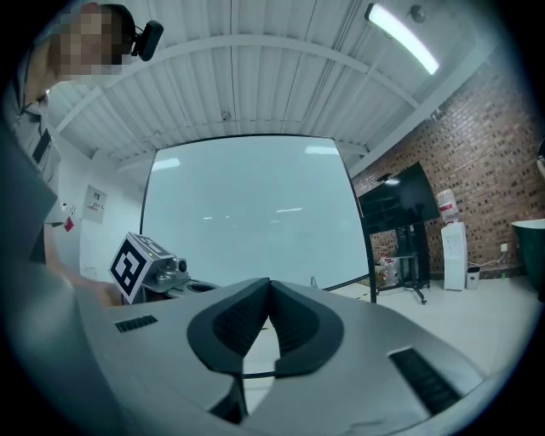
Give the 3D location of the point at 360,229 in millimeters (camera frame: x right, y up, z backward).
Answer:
(471, -67, -586)

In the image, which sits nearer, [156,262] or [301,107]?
[156,262]

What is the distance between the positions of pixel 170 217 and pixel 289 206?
0.545m

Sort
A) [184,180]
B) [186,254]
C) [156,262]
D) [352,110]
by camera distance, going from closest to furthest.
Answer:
1. [156,262]
2. [186,254]
3. [184,180]
4. [352,110]

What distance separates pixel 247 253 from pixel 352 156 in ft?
10.804

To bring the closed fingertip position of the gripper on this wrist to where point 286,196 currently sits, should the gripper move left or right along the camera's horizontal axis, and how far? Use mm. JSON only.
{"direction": "right", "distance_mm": 81}

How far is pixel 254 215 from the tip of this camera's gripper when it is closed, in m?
0.445

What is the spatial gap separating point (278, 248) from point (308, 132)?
2155 mm

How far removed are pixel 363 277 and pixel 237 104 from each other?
2090 millimetres

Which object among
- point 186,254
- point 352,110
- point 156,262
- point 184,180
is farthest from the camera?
point 352,110

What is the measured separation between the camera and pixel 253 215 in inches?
21.37

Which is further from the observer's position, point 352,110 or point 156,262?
point 352,110

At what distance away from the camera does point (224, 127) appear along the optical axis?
1592 millimetres

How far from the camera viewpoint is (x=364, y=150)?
216.9cm

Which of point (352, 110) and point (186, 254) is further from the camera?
point (352, 110)

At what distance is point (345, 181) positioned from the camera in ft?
2.101

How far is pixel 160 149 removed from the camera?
55.4 centimetres

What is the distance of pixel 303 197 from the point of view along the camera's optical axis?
1.932 feet

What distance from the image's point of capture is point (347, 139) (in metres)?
2.008

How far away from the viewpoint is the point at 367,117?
1480mm

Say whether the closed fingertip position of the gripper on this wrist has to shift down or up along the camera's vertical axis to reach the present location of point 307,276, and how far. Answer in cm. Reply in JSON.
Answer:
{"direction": "down", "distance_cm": 20.5}

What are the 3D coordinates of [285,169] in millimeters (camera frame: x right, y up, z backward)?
(76, 232, -610)

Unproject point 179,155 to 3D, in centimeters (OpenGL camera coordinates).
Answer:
(-48.3, 32.5, -55.6)

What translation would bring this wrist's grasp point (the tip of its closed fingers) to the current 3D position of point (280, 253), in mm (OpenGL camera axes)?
(49, -100, -417)

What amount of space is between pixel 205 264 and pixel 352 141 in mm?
3005

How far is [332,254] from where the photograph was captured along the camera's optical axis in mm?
546

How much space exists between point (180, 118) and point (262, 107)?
1126 millimetres
